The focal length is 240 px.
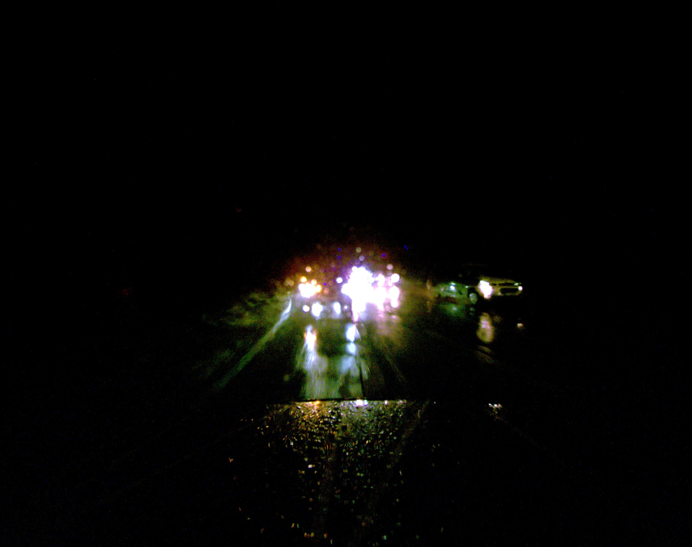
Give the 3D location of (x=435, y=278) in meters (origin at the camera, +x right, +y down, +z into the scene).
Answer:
(4.61, 0.10, 12.76)

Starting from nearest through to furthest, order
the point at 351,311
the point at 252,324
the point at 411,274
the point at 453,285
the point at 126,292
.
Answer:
the point at 252,324 < the point at 351,311 < the point at 453,285 < the point at 126,292 < the point at 411,274

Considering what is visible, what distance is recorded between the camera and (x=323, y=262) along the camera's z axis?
8377mm

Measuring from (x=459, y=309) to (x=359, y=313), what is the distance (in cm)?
425

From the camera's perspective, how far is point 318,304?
8.37m

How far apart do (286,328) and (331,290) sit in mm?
2069

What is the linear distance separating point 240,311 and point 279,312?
1750 mm

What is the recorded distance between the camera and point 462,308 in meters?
10.0

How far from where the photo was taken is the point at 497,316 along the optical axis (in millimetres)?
9848

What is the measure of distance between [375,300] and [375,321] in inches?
138

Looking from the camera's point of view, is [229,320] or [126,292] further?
[126,292]

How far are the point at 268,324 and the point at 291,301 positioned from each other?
5.04m

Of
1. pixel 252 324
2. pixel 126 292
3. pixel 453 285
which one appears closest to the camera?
pixel 252 324

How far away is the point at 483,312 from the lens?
32.0ft

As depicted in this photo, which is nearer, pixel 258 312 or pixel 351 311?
pixel 258 312

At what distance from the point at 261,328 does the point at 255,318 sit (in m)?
1.53

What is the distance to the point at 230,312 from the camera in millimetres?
8777

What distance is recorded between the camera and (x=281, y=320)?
25.0 ft

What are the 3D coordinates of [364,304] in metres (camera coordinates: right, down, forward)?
(0.78, 1.27, 11.14)

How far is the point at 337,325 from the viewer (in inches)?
298

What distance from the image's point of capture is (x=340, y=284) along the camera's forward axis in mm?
9508

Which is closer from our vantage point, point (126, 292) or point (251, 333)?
point (251, 333)

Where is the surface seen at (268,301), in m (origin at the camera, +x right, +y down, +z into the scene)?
(-3.56, 1.17, 11.06)
